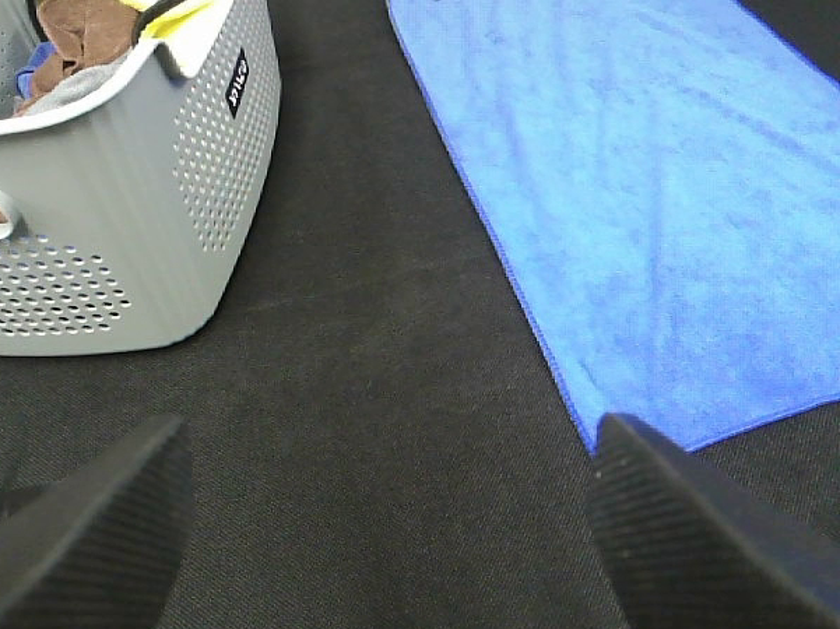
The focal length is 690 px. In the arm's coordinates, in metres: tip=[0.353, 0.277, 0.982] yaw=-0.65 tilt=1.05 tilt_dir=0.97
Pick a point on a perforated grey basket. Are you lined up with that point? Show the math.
Perforated grey basket: at (157, 256)
Going straight down, the gripper lands: below the picture
Gap right in the picture ~ -0.133 m
Gap up in the picture ~ 0.195 m
Picture right, in the arm's axes = (cos(yaw), sin(yaw)) = (cos(-0.65), sin(-0.65)) = (0.796, -0.605)
Picture up, in the arm's axes = (-sin(yaw), cos(yaw)) = (0.605, 0.796)
Move = gap right * picture right + gap up * picture up = -0.133 * (0.796, -0.605) + 0.195 * (0.605, 0.796) = (0.012, 0.236) m
Target = tip + move = (0.353, 0.277) + (0.012, 0.236) = (0.365, 0.513) m
Distance to move = sqrt(0.012**2 + 0.236**2) = 0.236 m
Lined up (within 0.02 m)? 0.236 >= 0.02, so no
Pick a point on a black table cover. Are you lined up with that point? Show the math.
Black table cover: at (365, 369)
Going straight down, the gripper lands: below the picture
Gap right in the picture ~ -0.029 m
Gap up in the picture ~ 0.177 m
Picture right, in the arm's axes = (cos(yaw), sin(yaw)) = (cos(-0.65), sin(-0.65)) = (0.796, -0.605)
Picture up, in the arm's axes = (-sin(yaw), cos(yaw)) = (0.605, 0.796)
Move = gap right * picture right + gap up * picture up = -0.029 * (0.796, -0.605) + 0.177 * (0.605, 0.796) = (0.084, 0.158) m
Target = tip + move = (0.353, 0.277) + (0.084, 0.158) = (0.437, 0.435) m
Distance to move = sqrt(0.084**2 + 0.158**2) = 0.179 m
Lined up (within 0.02 m)? 0.179 >= 0.02, so no
